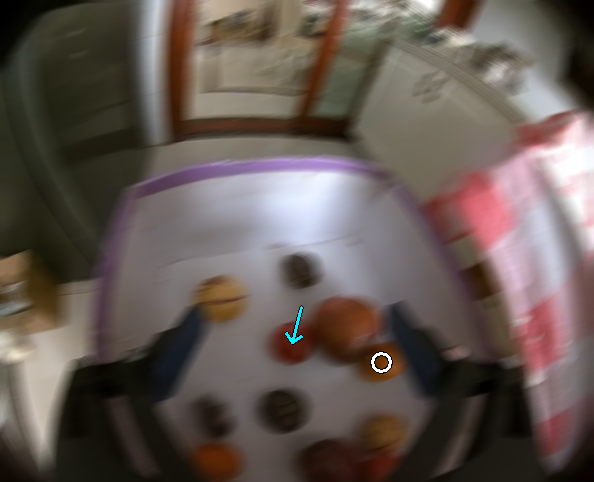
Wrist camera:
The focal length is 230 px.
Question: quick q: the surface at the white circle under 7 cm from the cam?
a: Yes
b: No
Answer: b

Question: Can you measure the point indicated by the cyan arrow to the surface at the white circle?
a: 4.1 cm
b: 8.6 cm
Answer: b

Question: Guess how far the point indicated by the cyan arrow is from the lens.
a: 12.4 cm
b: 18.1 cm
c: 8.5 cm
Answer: b

